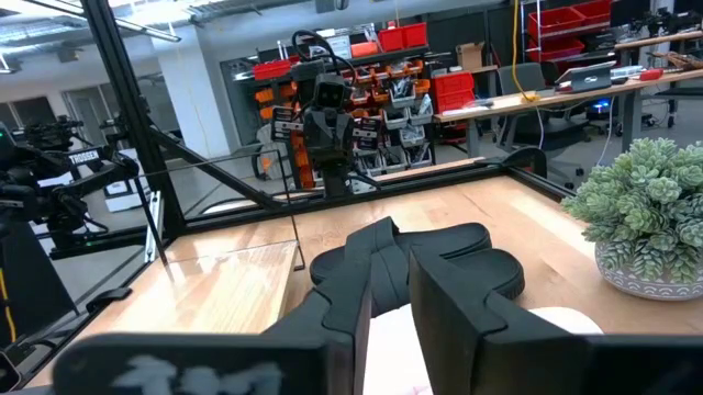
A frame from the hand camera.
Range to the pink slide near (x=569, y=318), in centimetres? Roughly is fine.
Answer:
29
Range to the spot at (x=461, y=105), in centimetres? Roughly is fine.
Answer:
258
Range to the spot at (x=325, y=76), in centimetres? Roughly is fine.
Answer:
60
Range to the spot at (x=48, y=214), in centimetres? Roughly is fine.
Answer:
73
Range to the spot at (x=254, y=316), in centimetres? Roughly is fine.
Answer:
36
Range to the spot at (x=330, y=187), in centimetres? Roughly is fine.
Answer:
78
